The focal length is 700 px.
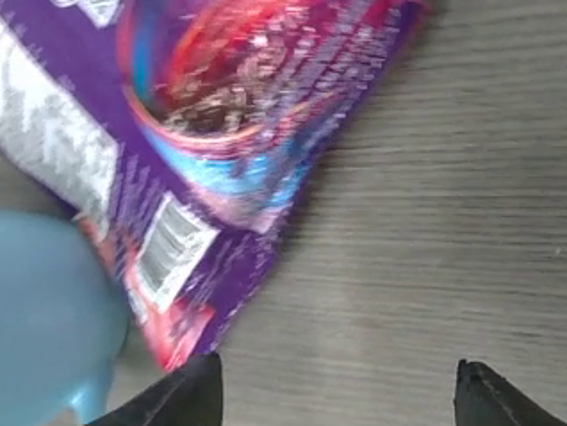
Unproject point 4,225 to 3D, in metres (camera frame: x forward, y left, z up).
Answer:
(0.221, 0.085, -0.004)

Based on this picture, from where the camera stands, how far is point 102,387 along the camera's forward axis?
23.3 centimetres

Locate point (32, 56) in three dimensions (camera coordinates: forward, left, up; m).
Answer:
(0.210, 0.070, 0.044)

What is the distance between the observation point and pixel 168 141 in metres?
0.184

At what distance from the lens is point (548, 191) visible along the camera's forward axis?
0.166 metres

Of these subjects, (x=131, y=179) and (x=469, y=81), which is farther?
(x=131, y=179)

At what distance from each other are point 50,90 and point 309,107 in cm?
8.2

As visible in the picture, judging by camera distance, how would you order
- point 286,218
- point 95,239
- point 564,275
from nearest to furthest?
point 564,275
point 286,218
point 95,239

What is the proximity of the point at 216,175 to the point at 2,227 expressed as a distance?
78mm

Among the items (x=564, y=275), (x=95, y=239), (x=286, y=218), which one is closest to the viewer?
(x=564, y=275)

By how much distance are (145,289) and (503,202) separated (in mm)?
107

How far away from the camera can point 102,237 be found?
9.30 inches

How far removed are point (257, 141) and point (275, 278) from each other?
0.052 m

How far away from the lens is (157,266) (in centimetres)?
20.4

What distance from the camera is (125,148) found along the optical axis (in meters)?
0.197

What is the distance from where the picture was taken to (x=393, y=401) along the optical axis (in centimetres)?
19.7

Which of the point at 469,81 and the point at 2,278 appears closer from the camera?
the point at 469,81

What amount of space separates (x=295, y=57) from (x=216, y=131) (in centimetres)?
2.7

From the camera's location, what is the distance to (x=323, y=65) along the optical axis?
0.168m

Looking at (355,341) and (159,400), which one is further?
(355,341)

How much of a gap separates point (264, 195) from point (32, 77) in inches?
3.11

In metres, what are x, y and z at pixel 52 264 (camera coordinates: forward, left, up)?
(0.223, 0.071, -0.016)

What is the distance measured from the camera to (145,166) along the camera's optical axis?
19.5 centimetres
